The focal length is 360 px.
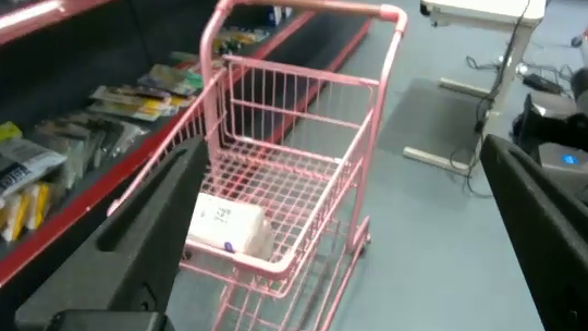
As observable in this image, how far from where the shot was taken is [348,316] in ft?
3.743

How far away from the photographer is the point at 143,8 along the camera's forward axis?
1212 mm

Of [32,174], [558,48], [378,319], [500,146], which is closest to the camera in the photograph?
[500,146]

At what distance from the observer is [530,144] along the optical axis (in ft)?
4.992

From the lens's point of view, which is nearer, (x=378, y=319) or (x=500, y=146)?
(x=500, y=146)

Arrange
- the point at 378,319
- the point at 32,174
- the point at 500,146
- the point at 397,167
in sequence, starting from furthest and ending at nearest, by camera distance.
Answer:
the point at 397,167 > the point at 378,319 > the point at 32,174 > the point at 500,146

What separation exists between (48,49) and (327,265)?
1.073m

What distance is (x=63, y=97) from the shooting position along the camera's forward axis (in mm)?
1084

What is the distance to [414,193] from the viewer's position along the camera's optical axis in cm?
145.4

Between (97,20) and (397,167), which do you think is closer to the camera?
(97,20)

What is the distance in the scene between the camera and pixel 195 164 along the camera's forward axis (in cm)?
12.7

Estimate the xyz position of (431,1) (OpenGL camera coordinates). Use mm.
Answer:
(456, 543, -1148)

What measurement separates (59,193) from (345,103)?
1371 millimetres

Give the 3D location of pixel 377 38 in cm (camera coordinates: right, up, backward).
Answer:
(55.2, 84.1, -233.3)

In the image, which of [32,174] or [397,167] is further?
[397,167]

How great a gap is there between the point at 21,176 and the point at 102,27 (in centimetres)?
53.8

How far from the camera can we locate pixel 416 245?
1.294m

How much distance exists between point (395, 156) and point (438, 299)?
653 mm

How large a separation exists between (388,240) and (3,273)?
1097mm

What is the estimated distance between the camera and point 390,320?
1.117m

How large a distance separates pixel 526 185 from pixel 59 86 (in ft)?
4.068

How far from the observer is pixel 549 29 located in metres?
2.339

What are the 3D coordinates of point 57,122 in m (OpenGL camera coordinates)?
(-0.677, 0.123, -1.053)
